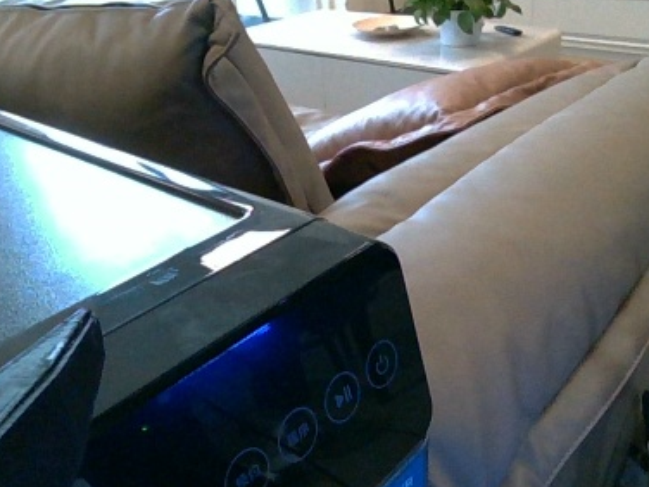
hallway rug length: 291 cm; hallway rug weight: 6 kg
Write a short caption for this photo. A glossy black appliance with touch buttons stands beside a leather sofa in a living room.
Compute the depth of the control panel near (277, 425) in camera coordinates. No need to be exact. The control panel near (277, 425) sits about 236 millimeters away.
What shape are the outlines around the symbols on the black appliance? The outlines around the symbols are circles.
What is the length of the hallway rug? The hallway rug is 291 cm long.
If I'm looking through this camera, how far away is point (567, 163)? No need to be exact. Depth: 668 millimeters.
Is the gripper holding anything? No, the gripper doesn't appear to be holding anything.
